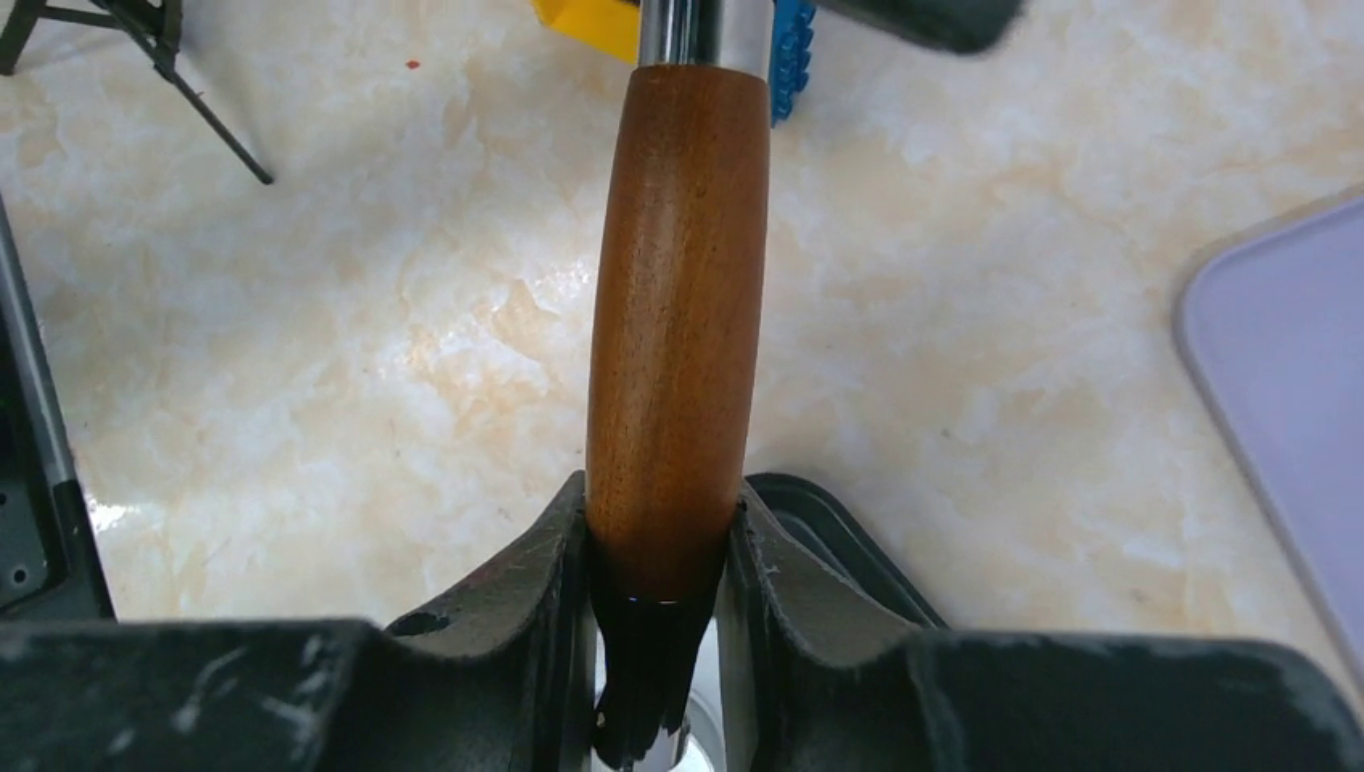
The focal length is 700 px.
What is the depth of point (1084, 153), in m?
0.316
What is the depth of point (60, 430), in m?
0.355
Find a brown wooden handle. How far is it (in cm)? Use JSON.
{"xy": [679, 282], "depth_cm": 9.7}
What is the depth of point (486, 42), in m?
0.359
